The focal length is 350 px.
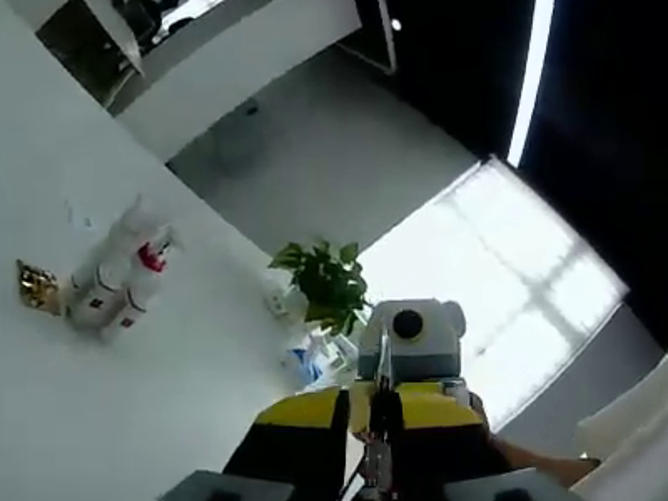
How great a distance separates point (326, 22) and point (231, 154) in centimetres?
158.6

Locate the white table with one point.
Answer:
(0,423)

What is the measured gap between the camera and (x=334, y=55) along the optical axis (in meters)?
3.630

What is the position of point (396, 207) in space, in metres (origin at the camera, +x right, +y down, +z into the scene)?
(0.503, -0.341, 2.801)

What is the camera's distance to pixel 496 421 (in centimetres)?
208.2

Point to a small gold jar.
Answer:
[37,284]

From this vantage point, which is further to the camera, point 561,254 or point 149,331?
point 561,254

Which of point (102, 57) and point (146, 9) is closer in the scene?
point (102, 57)

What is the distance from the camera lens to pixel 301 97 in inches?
135.97

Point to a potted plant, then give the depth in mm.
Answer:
(324,281), 1188 mm

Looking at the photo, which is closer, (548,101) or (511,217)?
(548,101)

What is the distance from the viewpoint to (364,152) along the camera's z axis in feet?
10.019

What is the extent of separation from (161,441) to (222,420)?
159 mm

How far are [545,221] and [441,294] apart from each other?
107.7 centimetres

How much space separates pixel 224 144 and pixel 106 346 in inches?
133.95

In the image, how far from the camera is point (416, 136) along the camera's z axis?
3003 mm

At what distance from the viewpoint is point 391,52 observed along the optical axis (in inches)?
114.13

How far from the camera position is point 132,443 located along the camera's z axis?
30.1 cm

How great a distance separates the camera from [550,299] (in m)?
2.290

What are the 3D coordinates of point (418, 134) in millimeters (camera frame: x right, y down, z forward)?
(754, -1047, 3005)
